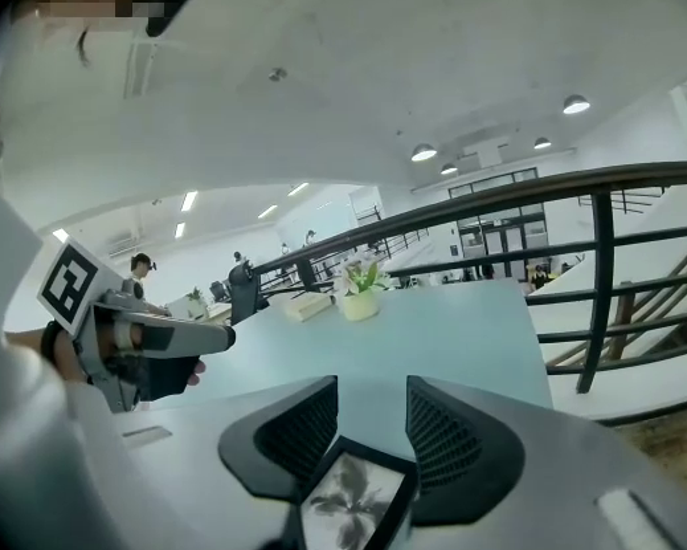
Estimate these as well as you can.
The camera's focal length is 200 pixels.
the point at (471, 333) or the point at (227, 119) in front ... the point at (471, 333)
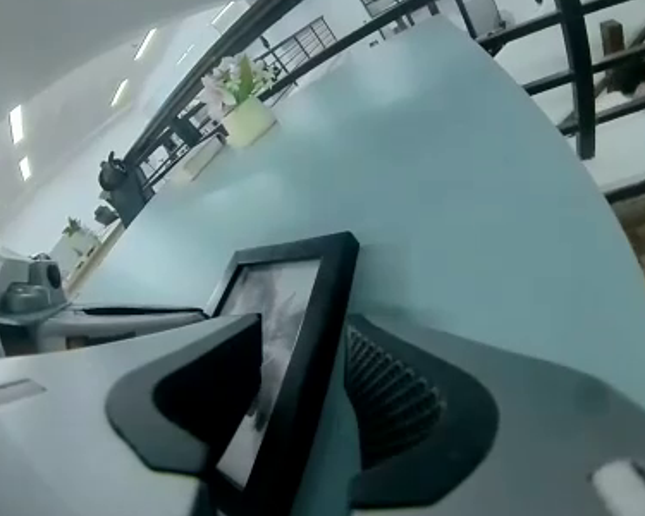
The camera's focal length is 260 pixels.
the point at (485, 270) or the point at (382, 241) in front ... the point at (485, 270)
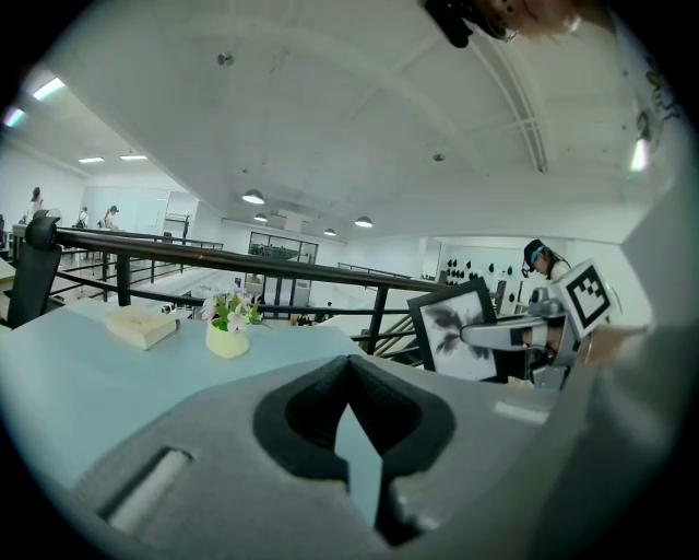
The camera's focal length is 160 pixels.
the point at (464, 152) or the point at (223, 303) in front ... the point at (223, 303)
